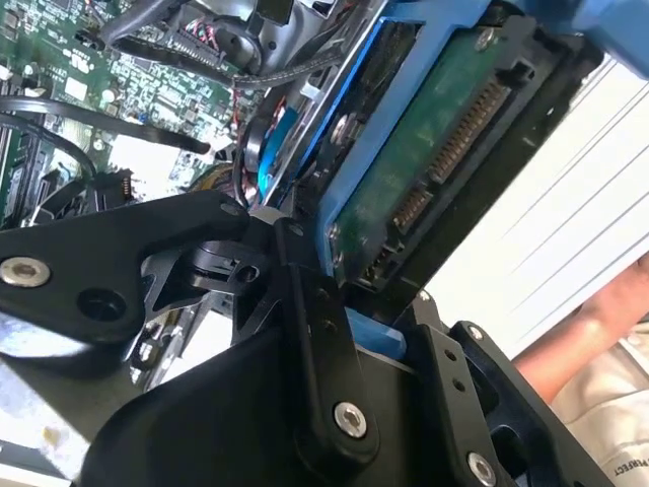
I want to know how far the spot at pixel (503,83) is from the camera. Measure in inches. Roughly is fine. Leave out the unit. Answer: 3
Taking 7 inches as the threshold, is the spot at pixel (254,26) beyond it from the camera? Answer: yes
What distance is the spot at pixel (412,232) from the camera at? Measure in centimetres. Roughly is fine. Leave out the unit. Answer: 10
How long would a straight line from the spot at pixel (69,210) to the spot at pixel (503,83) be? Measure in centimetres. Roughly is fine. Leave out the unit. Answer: 31
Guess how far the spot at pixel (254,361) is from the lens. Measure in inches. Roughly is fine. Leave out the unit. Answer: 3
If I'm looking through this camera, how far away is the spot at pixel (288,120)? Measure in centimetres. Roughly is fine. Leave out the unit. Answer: 22
